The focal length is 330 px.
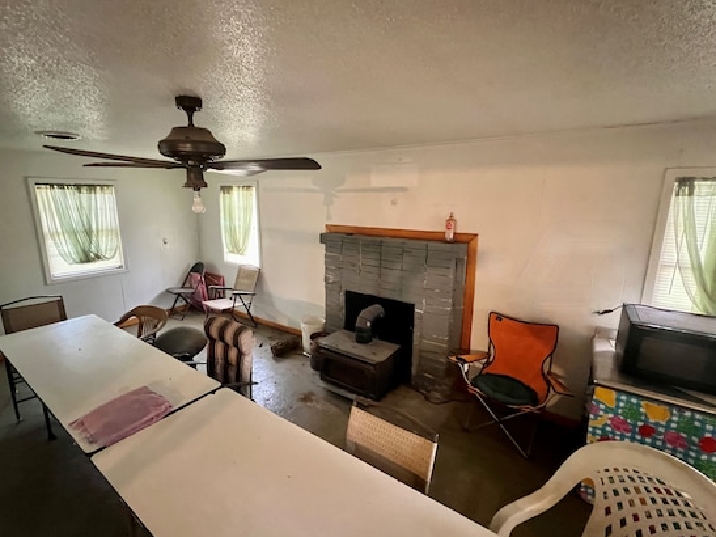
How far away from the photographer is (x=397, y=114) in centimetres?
193

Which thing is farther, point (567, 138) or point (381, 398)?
point (381, 398)

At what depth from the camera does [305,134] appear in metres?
2.51

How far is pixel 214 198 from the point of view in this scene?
5153 mm

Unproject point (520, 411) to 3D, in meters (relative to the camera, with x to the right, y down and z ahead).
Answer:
(1.21, 1.07, 2.57)

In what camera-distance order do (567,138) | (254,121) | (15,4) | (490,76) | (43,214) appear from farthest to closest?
(43,214), (567,138), (254,121), (490,76), (15,4)

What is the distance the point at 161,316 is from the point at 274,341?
1.59 m

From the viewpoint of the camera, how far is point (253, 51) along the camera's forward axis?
3.53 ft

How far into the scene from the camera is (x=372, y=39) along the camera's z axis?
1000 millimetres

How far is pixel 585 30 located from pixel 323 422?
2.85 m

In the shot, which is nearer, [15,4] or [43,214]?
[15,4]

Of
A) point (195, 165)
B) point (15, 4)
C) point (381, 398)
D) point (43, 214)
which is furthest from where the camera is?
point (43, 214)

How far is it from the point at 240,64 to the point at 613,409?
2598 mm

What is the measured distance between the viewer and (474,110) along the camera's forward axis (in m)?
1.86

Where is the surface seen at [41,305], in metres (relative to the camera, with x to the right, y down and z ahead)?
(-2.92, 0.34, 2.89)

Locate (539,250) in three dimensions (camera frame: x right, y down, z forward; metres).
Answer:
(1.43, -0.14, 2.72)

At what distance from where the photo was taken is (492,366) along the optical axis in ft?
9.55

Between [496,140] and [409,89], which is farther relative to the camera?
[496,140]

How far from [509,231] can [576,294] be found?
0.68 meters

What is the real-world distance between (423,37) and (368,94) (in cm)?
59

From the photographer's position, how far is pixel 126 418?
1.52 meters

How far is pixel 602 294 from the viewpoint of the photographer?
8.36ft

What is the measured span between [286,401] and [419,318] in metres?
1.47
